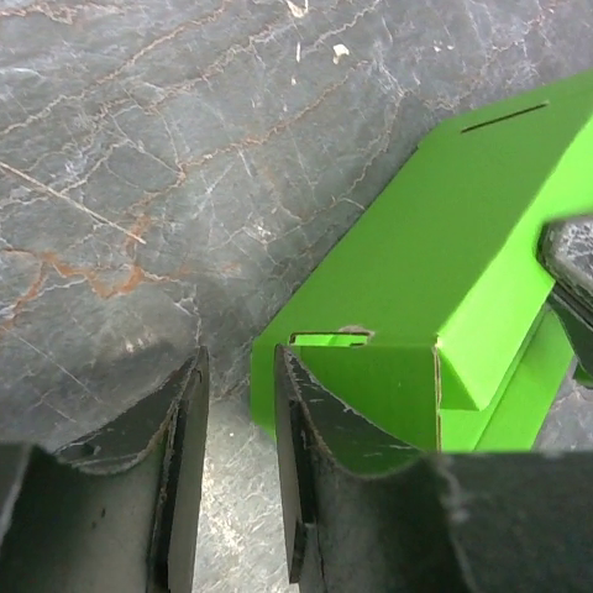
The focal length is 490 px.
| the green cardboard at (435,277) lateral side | Right. |
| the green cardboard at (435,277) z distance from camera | 4.9 inches. |
